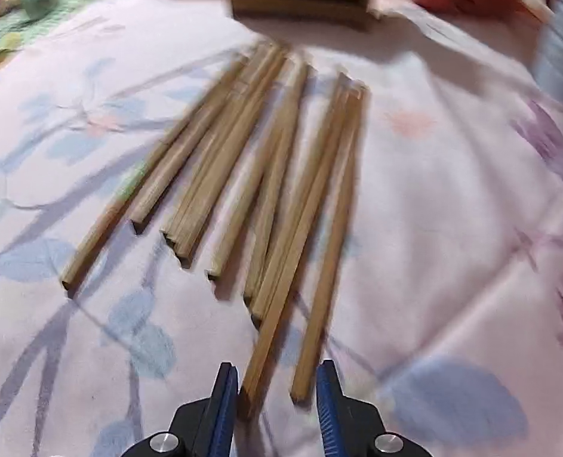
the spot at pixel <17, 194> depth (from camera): 19.3 cm.
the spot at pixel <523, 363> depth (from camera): 12.6 cm.
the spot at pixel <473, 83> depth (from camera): 26.2 cm.
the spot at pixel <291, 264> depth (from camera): 15.6 cm.
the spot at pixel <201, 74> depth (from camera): 26.1 cm.
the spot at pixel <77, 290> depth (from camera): 15.1 cm.
